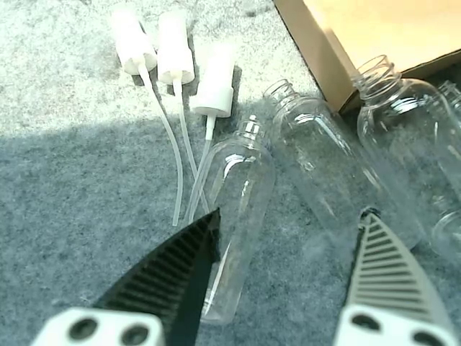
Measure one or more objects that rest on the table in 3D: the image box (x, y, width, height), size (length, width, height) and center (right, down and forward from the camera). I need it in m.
- white spray pump: [193, 43, 42, 129], [0.085, 0.021, 0.018], [-0.009, -0.045, 0.205] m
- white spray pump: [158, 11, 39, 168], [0.113, 0.022, 0.018], [-0.033, -0.056, 0.208] m
- white spray pump: [111, 8, 72, 218], [0.152, 0.023, 0.016], [-0.050, -0.045, 0.208] m

